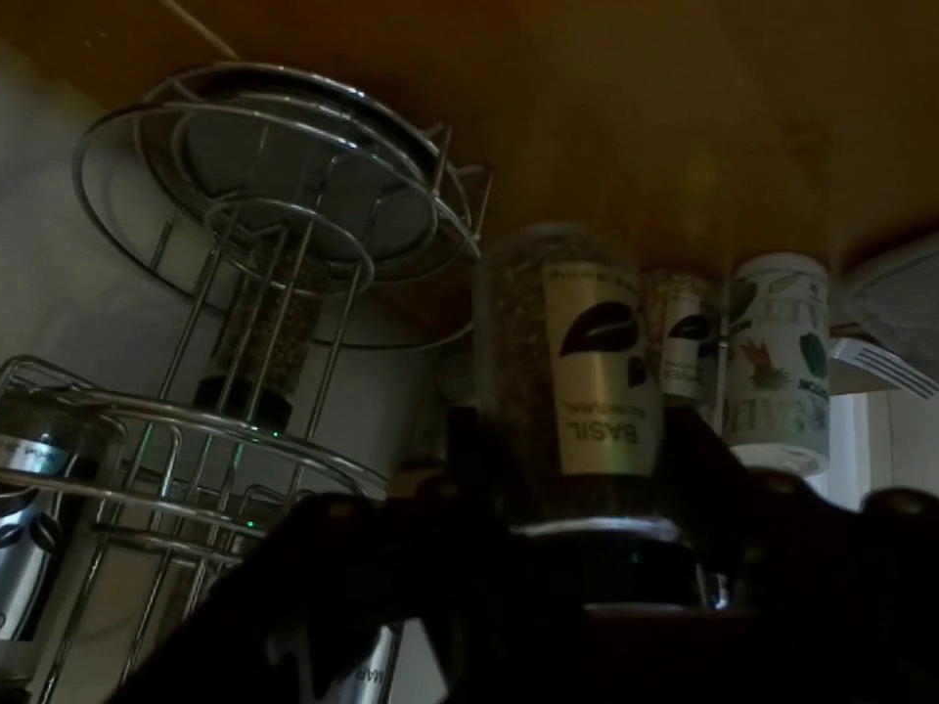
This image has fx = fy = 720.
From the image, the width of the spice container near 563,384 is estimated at 1.5 in.
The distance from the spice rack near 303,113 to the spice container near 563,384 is 6.9 in.
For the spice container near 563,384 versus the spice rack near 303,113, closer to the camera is the spice container.
